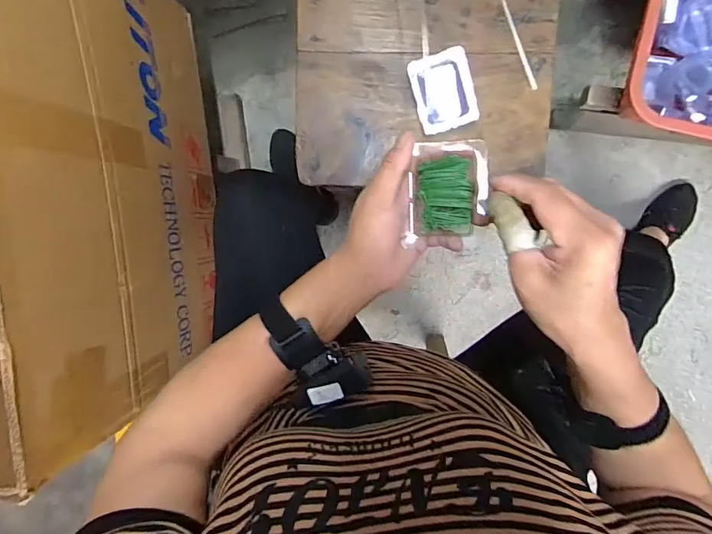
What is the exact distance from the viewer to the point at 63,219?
16.60 inches

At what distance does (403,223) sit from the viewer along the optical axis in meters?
0.355

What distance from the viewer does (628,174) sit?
1.000m

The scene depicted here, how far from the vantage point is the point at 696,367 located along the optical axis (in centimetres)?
107.9

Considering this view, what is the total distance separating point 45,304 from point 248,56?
0.800 metres

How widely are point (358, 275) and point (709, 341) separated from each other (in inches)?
44.30

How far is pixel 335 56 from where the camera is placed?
55.9 cm

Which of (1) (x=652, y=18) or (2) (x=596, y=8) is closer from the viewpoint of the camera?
(1) (x=652, y=18)

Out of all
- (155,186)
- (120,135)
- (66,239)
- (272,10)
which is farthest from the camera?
(272,10)

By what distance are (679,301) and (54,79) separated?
1.260 meters

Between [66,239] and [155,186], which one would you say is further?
[155,186]

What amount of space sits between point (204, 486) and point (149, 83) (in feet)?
1.725

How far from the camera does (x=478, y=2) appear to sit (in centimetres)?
53.8

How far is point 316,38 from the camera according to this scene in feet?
1.860

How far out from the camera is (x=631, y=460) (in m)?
0.361

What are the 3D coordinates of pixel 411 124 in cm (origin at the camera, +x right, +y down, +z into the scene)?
(6.9, -17.8, 55.7)

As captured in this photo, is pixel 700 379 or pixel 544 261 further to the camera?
pixel 700 379

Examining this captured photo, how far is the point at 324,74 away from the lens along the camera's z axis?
0.561 m

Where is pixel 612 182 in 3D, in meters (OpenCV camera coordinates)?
(0.578, -0.190, 1.006)

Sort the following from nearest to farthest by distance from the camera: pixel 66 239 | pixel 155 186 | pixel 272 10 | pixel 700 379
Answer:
1. pixel 66 239
2. pixel 155 186
3. pixel 272 10
4. pixel 700 379

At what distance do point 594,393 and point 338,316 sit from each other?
7.66 inches

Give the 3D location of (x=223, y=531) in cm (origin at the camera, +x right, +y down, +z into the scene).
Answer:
(-7.8, 15.5, 26.1)

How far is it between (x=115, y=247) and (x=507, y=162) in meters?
0.470
